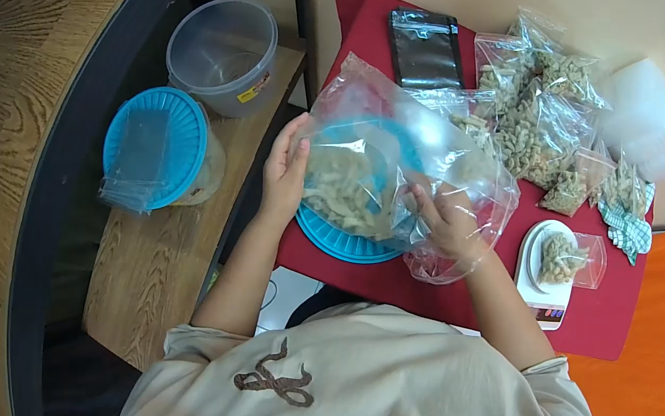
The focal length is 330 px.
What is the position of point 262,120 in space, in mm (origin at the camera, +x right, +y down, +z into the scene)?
(-155, -193, 689)

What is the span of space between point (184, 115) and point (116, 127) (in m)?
0.144

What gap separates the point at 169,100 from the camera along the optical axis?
49.2 cm

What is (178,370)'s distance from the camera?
21.3cm

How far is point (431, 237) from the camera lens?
35.7 centimetres

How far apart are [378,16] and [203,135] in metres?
0.351

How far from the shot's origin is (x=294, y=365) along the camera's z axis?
0.751ft

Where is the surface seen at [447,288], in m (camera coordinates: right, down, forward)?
(0.176, 0.124, 0.465)

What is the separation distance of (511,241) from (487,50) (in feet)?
1.001

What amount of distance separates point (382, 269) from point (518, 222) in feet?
0.786

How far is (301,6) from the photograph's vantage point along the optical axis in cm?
56.9

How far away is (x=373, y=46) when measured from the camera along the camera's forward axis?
0.468 m

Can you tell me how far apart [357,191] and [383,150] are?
7.2 centimetres

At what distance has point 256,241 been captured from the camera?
0.382 metres

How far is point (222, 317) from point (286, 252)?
132 millimetres

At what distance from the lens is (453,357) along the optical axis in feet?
0.811

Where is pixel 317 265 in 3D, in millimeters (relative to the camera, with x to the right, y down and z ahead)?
(-22, 81, 457)

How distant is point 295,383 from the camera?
0.215 meters
